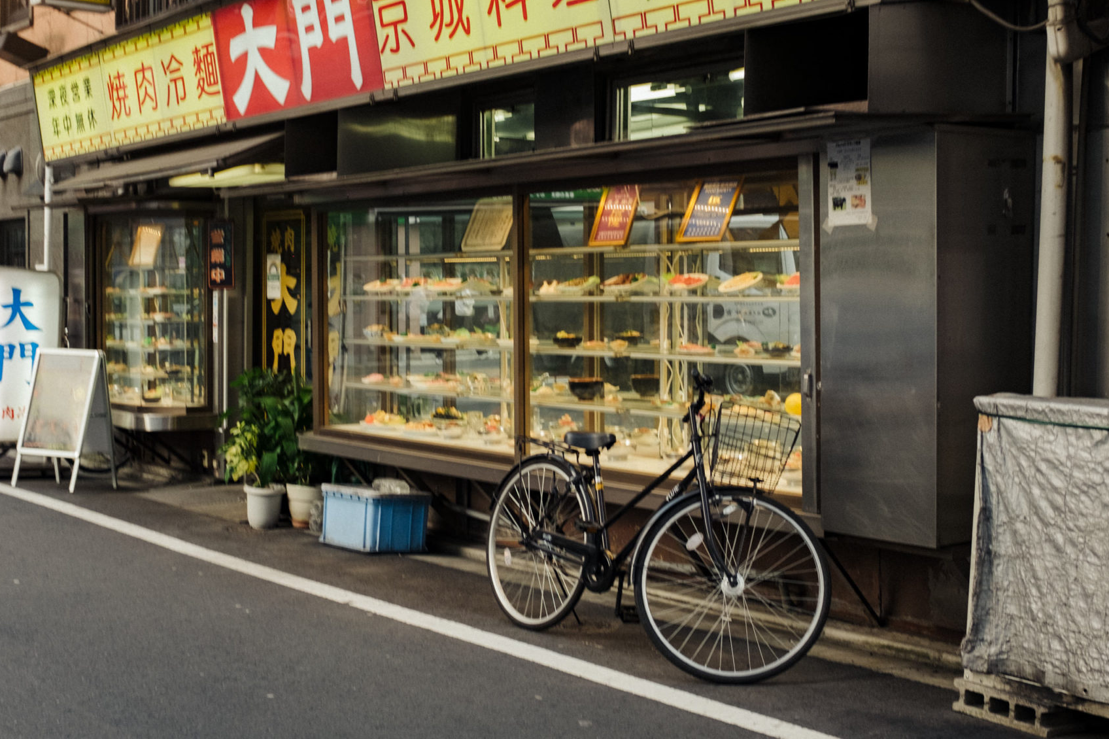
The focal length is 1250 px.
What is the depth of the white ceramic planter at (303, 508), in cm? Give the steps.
Edges: (303, 485), (303, 528)
Physical span ≈ 35.3 cm
Apparent span = 528 - 485 = 43 px
Distance from the camera = focal length · physical span / apparent span = 1250 · 35.3 / 43 = 1026.2 cm
